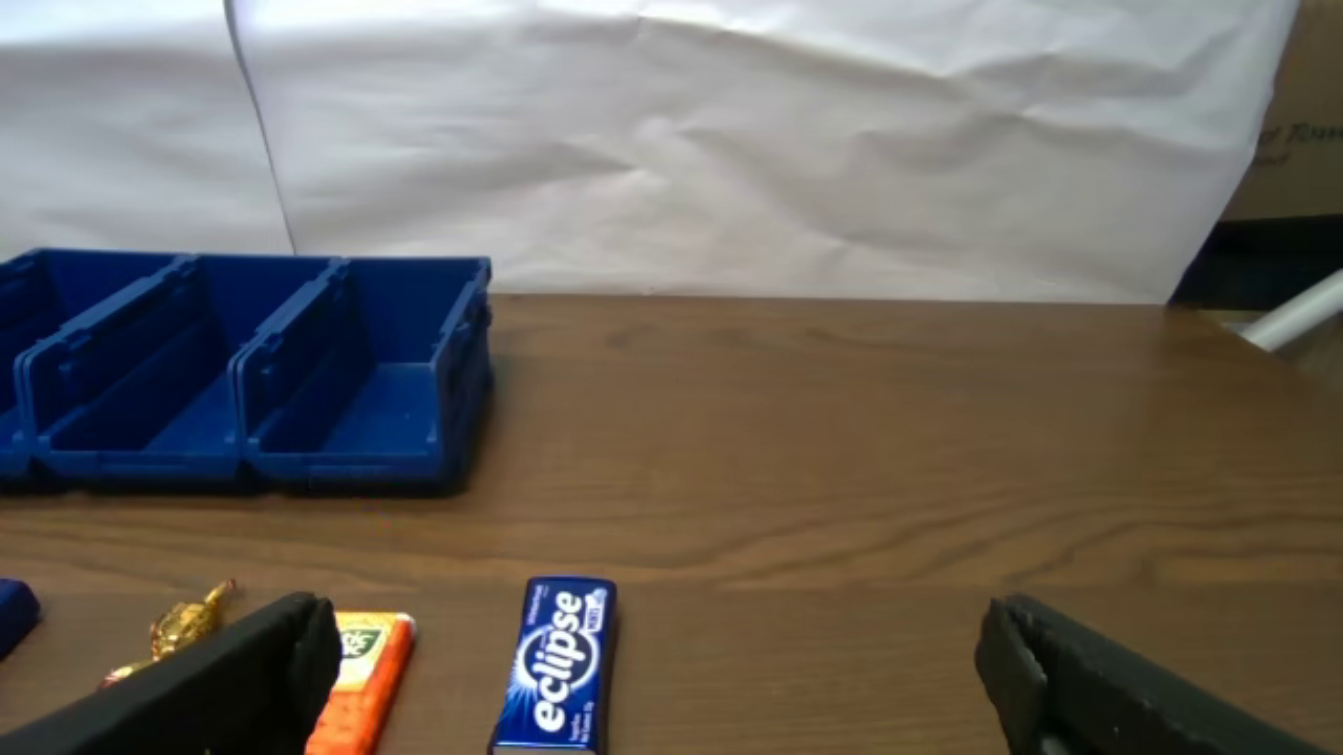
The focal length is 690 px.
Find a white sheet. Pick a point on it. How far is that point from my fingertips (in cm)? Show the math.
Where the fingertips would meet: pixel (669, 595), depth ≈ 9.9 cm
White sheet: pixel (735, 145), depth ≈ 55.8 cm
Ahead = object depth - fingertip depth = 55.8 - 9.9 = 45.9 cm
Right of the fingertips ≈ 5.5 cm
Down from the fingertips ≈ -22.4 cm
Distance = √(ahead² + right² + down²) = √(45.9² + 5.5² + (-22.4)²) = 51.4 cm
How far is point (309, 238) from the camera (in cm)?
58.3
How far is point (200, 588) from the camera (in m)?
0.314
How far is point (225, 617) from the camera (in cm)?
30.1
